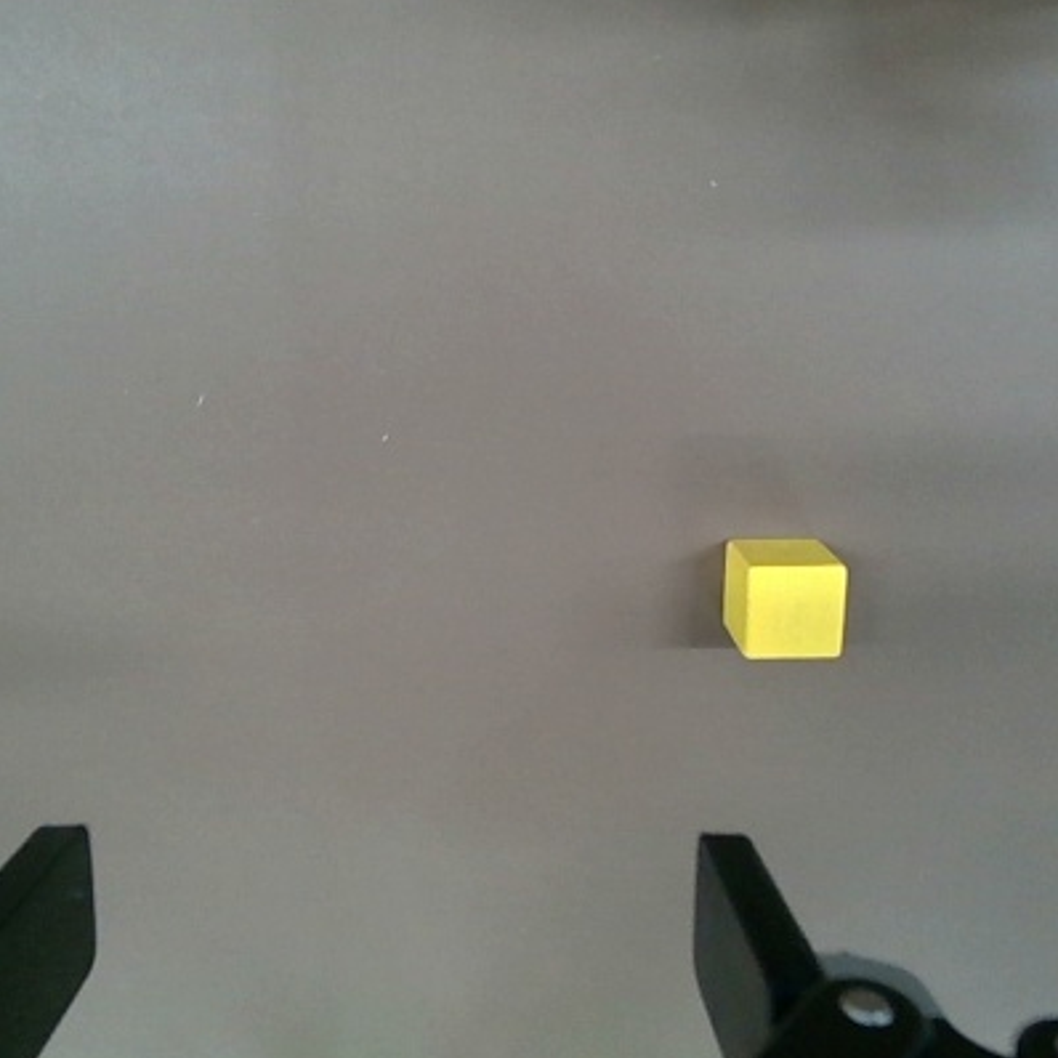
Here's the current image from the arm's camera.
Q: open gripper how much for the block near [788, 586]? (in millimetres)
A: 59 mm.
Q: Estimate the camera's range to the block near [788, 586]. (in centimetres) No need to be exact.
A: 51 cm.
